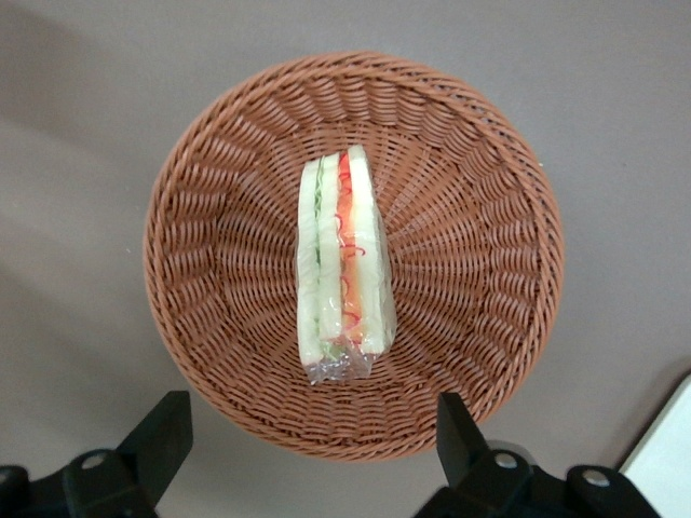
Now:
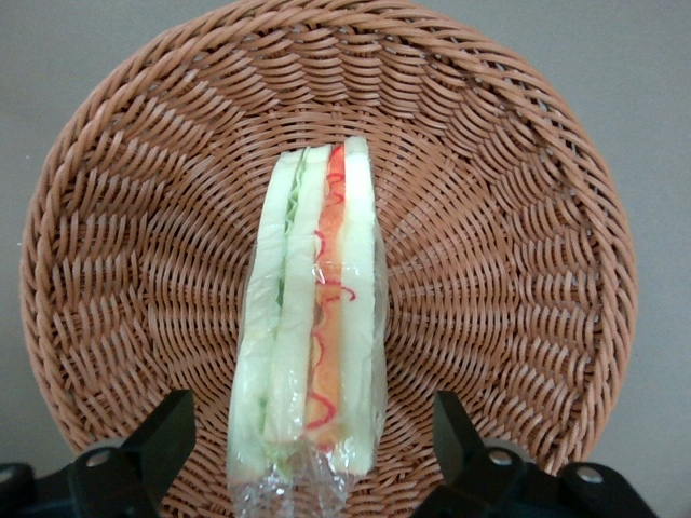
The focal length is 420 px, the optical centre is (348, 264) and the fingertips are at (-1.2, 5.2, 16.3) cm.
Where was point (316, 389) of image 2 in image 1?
[347, 309]
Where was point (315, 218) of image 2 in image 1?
[334, 205]
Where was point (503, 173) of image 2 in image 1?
[465, 155]
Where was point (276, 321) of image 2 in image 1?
[318, 272]
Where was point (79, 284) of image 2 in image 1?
[180, 271]
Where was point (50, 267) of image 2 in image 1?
[162, 260]
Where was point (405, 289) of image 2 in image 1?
[404, 248]
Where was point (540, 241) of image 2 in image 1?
[497, 202]
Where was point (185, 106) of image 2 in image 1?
[236, 140]
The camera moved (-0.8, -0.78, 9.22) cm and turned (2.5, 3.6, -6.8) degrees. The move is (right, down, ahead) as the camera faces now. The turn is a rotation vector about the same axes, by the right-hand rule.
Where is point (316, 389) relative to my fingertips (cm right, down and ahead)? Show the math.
Match in image 1: (347, 309)
Lens distortion: small
Corrected for the turn = (347, 309) rotated by (-2.5, -3.6, 6.8) degrees = (314, 326)
Disparity in y = 326 − 389 = -63 px
Pixels from centre = 326 − 264 = 62 px
Depth = (focal length × move down − pixels from centre × move ahead) ÷ disparity = (420 × (-0.78) − 62 × 9.22) ÷ (-63) = (-327.6 − 571.64) ÷ (-63) = -899.24 ÷ (-63) = 14.3 cm
Right of the camera = (x − centre x) × depth ÷ focal length = (316 − 348) × 14.3 ÷ 420 = -1.1 cm
Down from the camera = (y − centre y) × depth ÷ focal length = (389 − 264) × 14.3 ÷ 420 = 4.3 cm
From the fingertips = (right, down, depth) − fingertips = (-1.1, 4.3, 14.3) − (-1.2, 5.2, 16.3) = (0.1, -0.9, -2.0) cm
Between the fingers? maybe
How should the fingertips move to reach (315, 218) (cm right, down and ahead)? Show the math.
Match in image 1: (334, 205)
Lens distortion: small
Corrected for the turn = (334, 205) rotated by (-2.5, -3.6, 6.8) degrees = (314, 221)
Disparity in y = 221 − 218 = 3 px, too small to triangulate
Estimated depth ≈ 16.1 cm
Right of the camera = (x − centre x) × depth ÷ focal length = (315 − 348) × 16.1 ÷ 420 = -1.3 cm
Down from the camera = (y − centre y) × depth ÷ focal length = (218 − 264) × 16.1 ÷ 420 = -1.8 cm
From the fingertips = (right, down, depth) − fingertips = (-1.3, -1.8, 16.1) − (-1.2, 5.2, 16.3) = (-0.1, -7.0, -0.2) cm
Between the fingers? no
